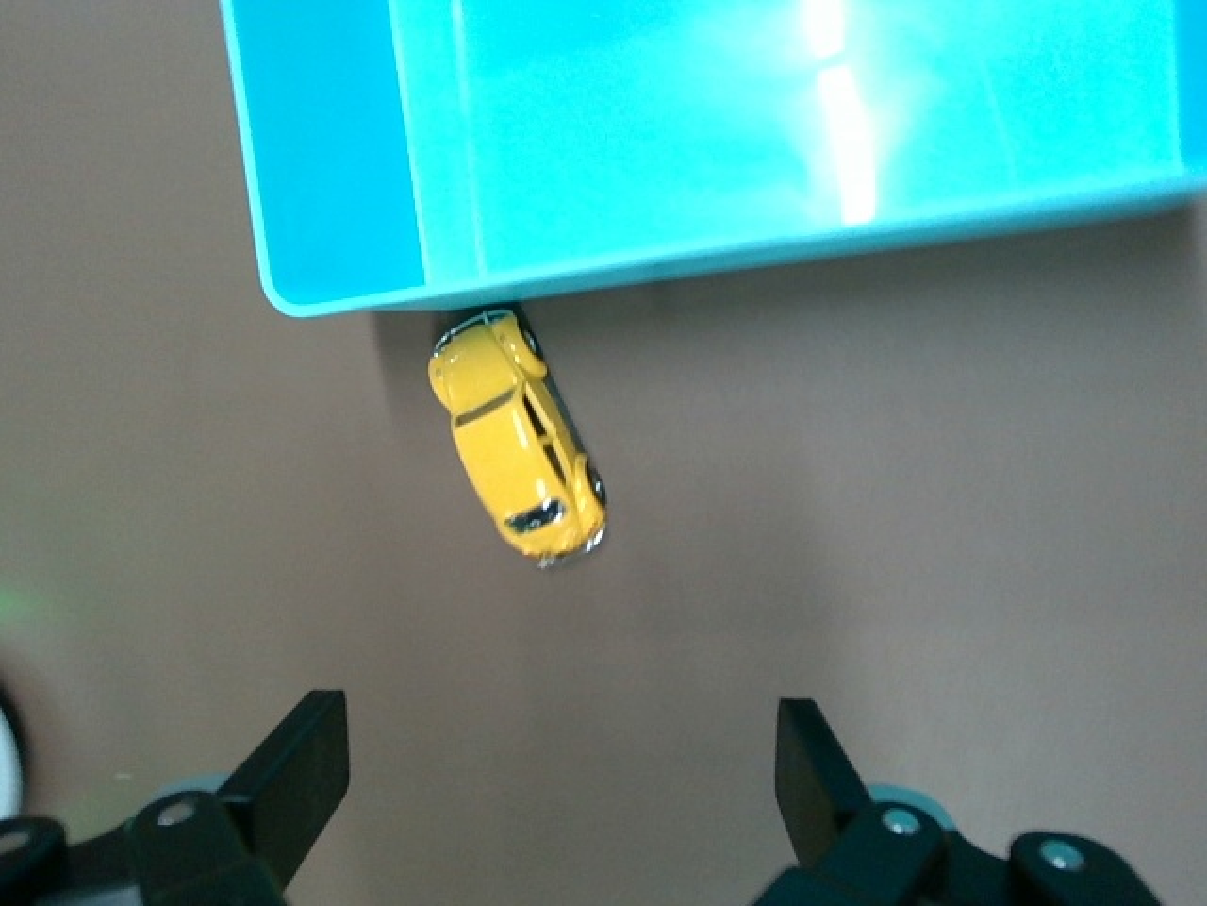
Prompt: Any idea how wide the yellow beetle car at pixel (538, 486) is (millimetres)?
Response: About 48 millimetres.

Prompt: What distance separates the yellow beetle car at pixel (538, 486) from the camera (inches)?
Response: It's about 11.9 inches away.

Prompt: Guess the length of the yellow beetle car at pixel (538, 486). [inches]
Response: It's 4.4 inches long.

